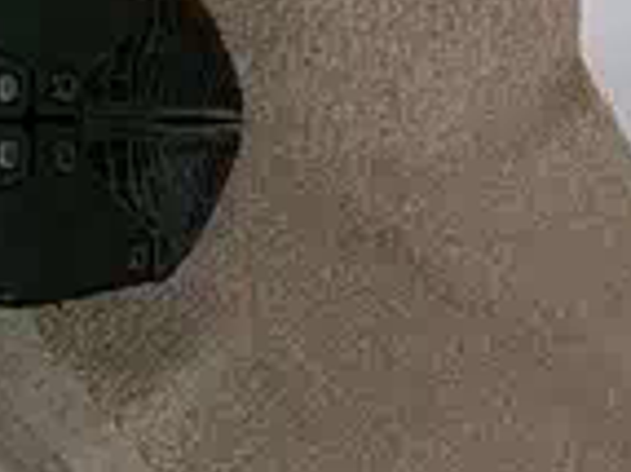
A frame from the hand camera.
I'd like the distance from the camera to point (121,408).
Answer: roughly 20.4 cm
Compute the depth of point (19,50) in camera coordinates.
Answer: roughly 15.3 cm
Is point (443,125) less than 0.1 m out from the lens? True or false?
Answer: false
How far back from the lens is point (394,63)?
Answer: roughly 22.2 cm
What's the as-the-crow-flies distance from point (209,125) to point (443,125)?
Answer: roughly 7.4 cm
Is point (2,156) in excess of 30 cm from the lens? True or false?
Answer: false
